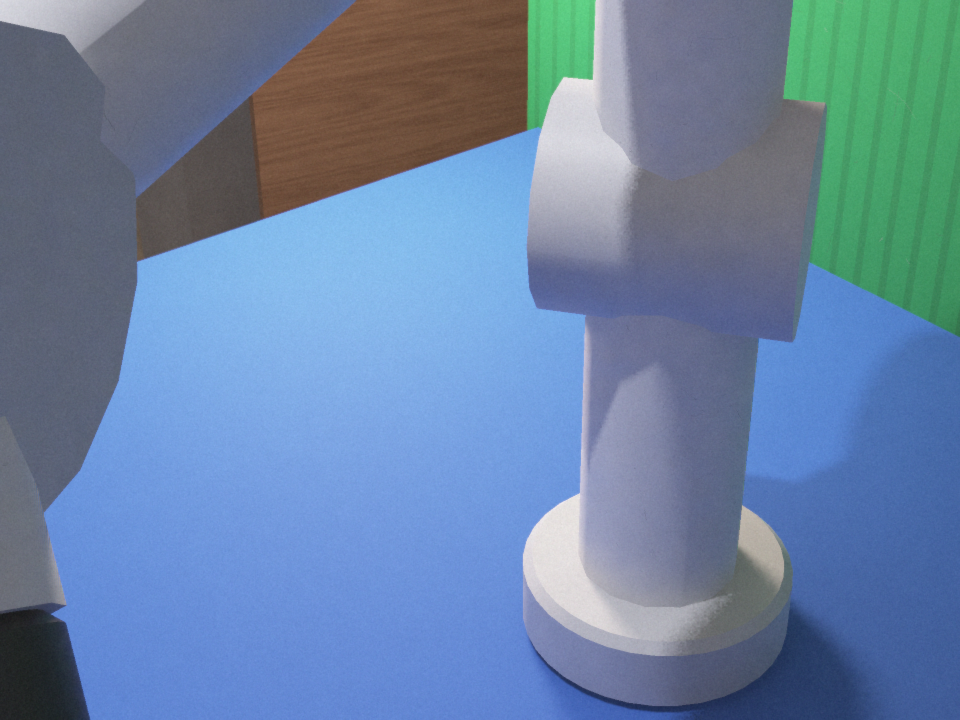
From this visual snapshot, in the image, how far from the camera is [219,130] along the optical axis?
2.466 m

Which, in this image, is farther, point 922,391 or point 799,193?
point 922,391

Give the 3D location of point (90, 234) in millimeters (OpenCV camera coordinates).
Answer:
(-69, -22, 272)

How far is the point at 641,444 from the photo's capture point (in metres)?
0.582

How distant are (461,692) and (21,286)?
0.413m

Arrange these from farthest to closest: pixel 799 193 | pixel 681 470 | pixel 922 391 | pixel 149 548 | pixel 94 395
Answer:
pixel 922 391, pixel 149 548, pixel 681 470, pixel 799 193, pixel 94 395

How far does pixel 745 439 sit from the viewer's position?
23.52 inches

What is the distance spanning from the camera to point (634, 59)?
0.506 m

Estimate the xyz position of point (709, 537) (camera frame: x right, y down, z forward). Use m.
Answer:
(0.090, 0.070, 0.608)

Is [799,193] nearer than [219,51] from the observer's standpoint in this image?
No

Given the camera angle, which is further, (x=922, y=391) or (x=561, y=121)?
(x=922, y=391)

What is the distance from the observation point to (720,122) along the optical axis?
20.06 inches

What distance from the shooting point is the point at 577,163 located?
52.9cm

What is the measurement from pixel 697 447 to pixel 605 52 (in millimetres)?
155

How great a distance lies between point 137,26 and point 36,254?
0.154 feet

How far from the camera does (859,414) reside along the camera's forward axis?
797 millimetres

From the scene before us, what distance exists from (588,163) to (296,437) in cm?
30.7

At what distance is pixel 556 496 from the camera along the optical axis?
2.432 feet

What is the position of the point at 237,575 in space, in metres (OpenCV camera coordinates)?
(-0.109, 0.097, 0.695)

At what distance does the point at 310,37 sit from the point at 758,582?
1.240ft

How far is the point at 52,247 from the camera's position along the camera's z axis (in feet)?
0.852

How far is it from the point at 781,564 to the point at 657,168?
0.204 m

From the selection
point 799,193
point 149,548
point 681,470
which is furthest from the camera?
point 149,548
